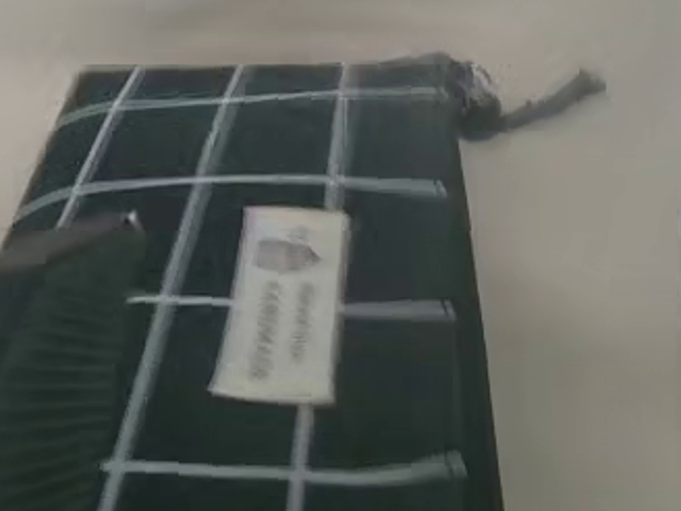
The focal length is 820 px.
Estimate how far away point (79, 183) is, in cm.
21.5
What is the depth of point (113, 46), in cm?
32.1
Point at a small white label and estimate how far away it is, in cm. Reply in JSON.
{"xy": [279, 302], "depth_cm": 17.3}
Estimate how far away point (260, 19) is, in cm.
31.7
